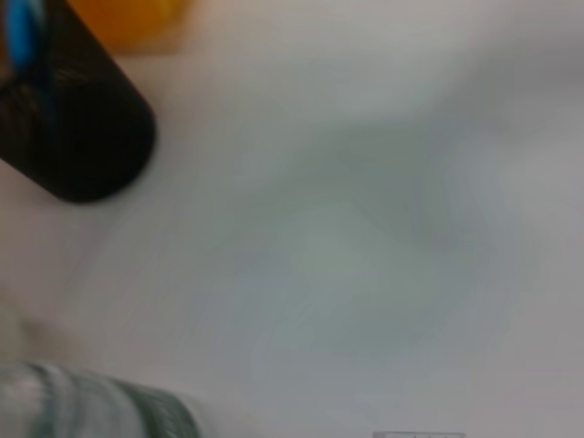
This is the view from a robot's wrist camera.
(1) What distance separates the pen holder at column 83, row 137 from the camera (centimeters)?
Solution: 27.1 cm
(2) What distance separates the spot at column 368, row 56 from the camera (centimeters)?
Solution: 32.3 cm
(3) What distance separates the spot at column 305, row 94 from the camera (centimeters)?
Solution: 32.3 cm
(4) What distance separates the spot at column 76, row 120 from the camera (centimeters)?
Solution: 26.2 cm
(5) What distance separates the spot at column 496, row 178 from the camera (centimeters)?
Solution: 27.8 cm
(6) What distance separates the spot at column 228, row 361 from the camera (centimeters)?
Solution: 27.5 cm
